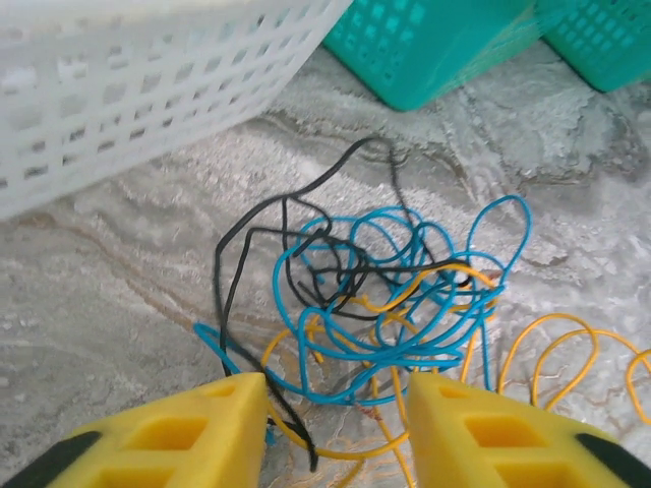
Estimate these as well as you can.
**Laying a cloth over one half of the frame, left or right, which half leaves the part of the white basket near (112,83) uncovered?**
right

**If a hand at the photo's centre retreats from the white basket near (112,83), does it go left or right?**
right

